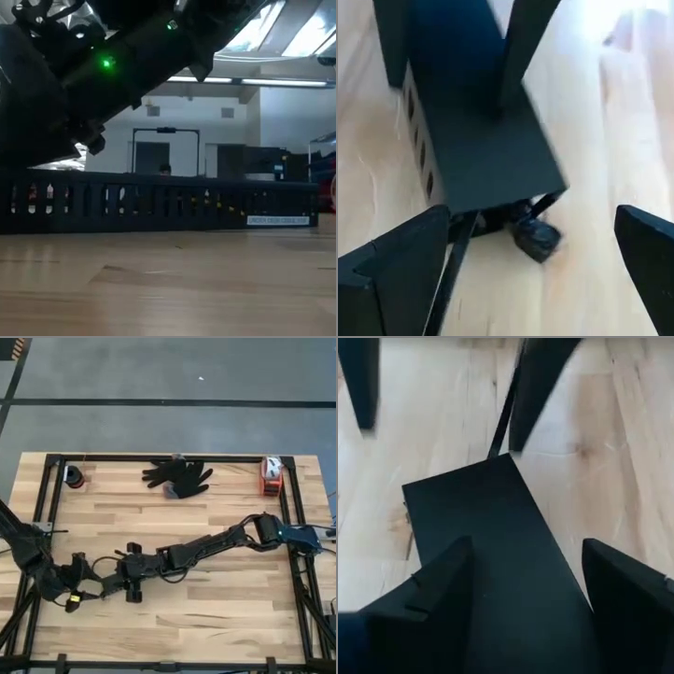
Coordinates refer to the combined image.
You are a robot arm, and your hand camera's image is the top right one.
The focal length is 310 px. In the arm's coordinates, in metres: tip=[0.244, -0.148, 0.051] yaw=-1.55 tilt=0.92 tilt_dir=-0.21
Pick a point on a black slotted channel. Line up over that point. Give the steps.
Black slotted channel: pixel (466, 117)
Spot straight below the gripper: (485, 261)
Error right in the image ≈ -0.022 m
Error up in the image ≈ 0.051 m
Image right, in the arm's axes = (cos(yaw), sin(yaw)) = (cos(-1.55), sin(-1.55)) = (0.021, -1.000)
Image up, in the arm's axes = (-sin(yaw), cos(yaw)) = (1.000, 0.021)
Move = error right × image right + error up × image up = -0.022 × (0.021, -1.000) + 0.051 × (1.000, 0.021) = (0.051, 0.023) m
Goal = tip + move = (0.244, -0.148) + (0.051, 0.023) = (0.295, -0.125) m
Distance to move = √(0.051² + 0.023²) = 0.056 m
Already lined up (within 0.02 m)? 0.056 ≥ 0.02, so no
